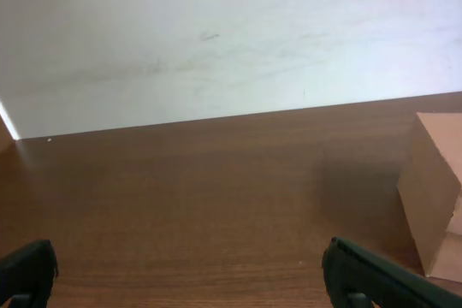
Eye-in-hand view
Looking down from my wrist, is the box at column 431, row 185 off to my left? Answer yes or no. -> no
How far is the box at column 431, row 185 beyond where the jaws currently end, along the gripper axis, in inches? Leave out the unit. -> 5.6
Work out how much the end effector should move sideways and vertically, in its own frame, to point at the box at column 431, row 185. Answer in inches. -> 8.5 right and 2.5 down
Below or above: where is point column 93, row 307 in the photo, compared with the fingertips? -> below
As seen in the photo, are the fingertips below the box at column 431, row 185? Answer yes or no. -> yes
